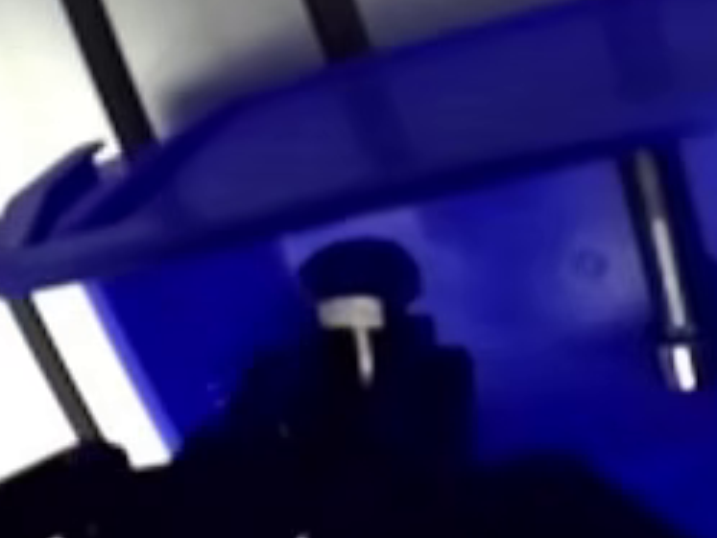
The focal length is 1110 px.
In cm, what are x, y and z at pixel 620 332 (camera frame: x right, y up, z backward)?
(4.8, -1.2, -20.1)

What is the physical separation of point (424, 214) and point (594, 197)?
31 mm

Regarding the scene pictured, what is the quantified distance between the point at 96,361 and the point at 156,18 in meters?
0.083

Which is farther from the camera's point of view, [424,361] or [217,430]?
[424,361]

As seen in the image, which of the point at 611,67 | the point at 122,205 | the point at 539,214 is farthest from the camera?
the point at 539,214

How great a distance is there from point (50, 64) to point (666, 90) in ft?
0.467

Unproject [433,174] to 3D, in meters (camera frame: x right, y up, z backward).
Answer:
(0.008, 0.010, -0.121)

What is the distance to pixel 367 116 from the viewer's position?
0.153 meters

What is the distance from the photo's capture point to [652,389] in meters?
0.203

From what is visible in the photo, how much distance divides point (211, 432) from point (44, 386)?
0.131 meters

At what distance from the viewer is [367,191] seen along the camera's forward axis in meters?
0.125

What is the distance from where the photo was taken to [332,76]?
7.45 inches

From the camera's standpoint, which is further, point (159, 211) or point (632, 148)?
point (159, 211)

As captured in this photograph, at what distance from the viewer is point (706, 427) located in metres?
0.200

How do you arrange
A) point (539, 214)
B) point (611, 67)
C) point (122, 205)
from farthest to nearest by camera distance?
point (539, 214) > point (122, 205) > point (611, 67)

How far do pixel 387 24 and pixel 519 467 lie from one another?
9.3 cm

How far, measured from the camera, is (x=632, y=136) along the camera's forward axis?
4.30 inches

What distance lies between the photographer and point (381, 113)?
0.153 metres

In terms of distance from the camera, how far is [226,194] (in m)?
0.142

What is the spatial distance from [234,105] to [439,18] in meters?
0.040

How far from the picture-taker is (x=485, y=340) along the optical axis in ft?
0.690

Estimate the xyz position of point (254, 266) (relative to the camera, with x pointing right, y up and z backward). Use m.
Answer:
(-0.020, 0.001, -0.211)

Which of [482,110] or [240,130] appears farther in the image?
[240,130]
